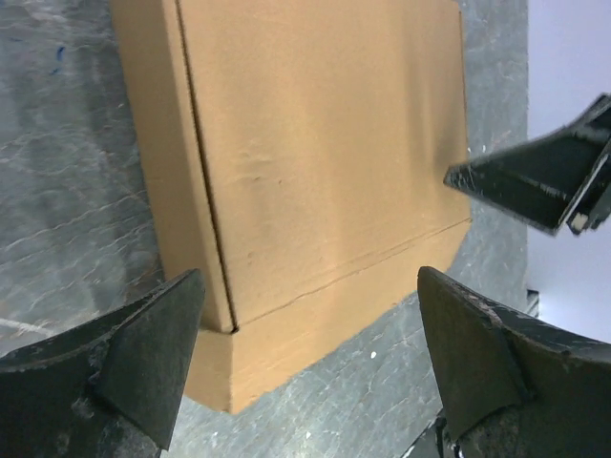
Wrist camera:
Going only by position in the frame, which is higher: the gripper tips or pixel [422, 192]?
pixel [422, 192]

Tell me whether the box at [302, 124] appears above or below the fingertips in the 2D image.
above

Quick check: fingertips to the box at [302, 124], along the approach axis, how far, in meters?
approx. 0.083 meters

